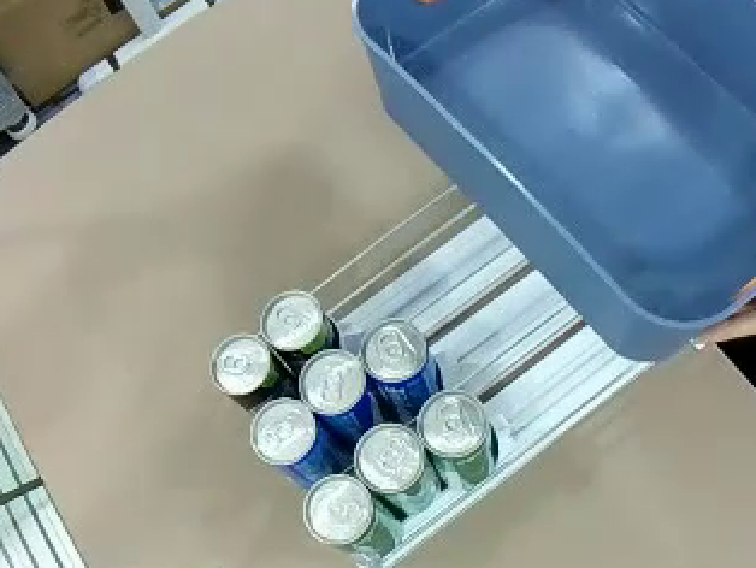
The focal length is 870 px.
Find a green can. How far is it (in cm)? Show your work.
Location: (456, 429)
Endpoints: (429, 453), (487, 424)
Size in pixels = √((487 - 429)² + (453 - 424)²) = 65 px
Real size ≈ 4.7 cm
Distance from the camera = focal length × real size / size in pixels = 870 × 4.7 / 65 = 62.9 cm
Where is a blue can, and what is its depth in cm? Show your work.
Location: (396, 357)
Endpoints: (373, 384), (429, 356)
Size in pixels = √((429 - 373)² + (384 - 356)²) = 63 px
Real size ≈ 4.7 cm
Distance from the camera = focal length × real size / size in pixels = 870 × 4.7 / 63 = 64.9 cm
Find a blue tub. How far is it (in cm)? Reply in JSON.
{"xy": [588, 75], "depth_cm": 59.4}
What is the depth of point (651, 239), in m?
0.55
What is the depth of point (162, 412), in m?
0.81
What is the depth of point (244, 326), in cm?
83.4
